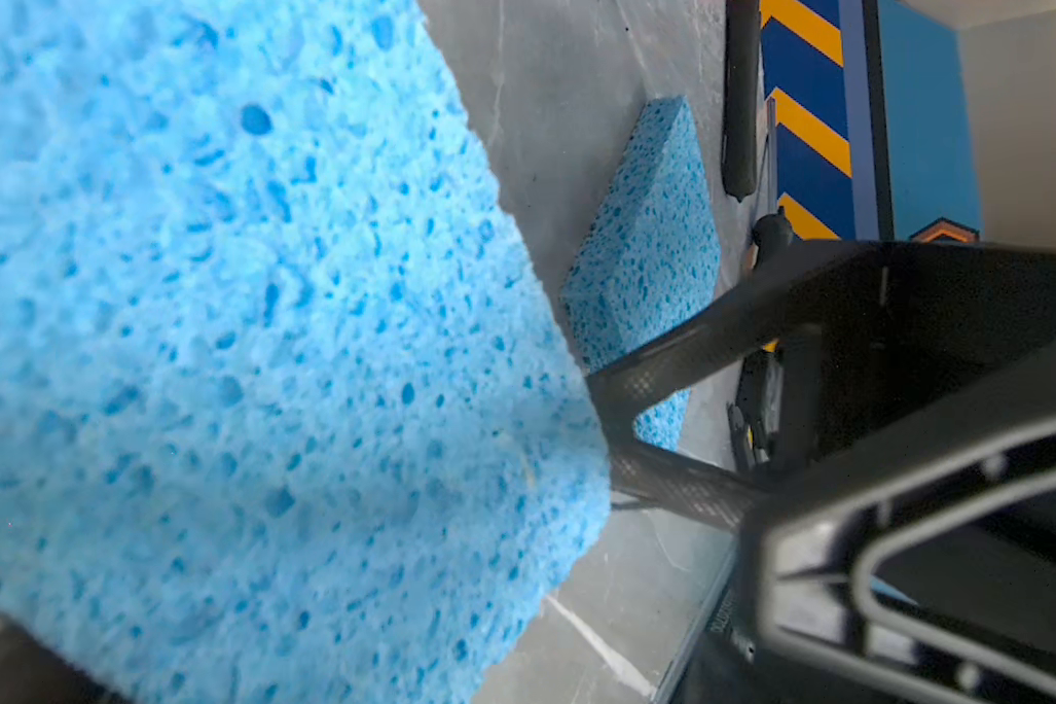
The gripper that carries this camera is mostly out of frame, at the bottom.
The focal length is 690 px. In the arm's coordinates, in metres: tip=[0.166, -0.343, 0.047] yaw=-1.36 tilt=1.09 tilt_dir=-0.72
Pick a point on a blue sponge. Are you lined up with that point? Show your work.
Blue sponge: at (50, 206)
Where the gripper would land if lowered straight down: (395, 662)
Gap right in the image ≈ -0.050 m
Gap up in the image ≈ 0.054 m
Image right, in the arm's axes = (cos(yaw), sin(yaw)) = (cos(-1.36), sin(-1.36)) = (0.209, -0.978)
Image up, in the arm's axes = (-sin(yaw), cos(yaw)) = (0.978, 0.209)
Move = gap right × image right + gap up × image up = -0.050 × (0.209, -0.978) + 0.054 × (0.978, 0.209) = (0.042, 0.060) m
Target = tip + move = (0.166, -0.343) + (0.042, 0.060) = (0.208, -0.283) m
Distance to move = √(0.042² + 0.060²) = 0.073 m
Lined up (within 0.02 m)? 0.073 ≥ 0.02, so no
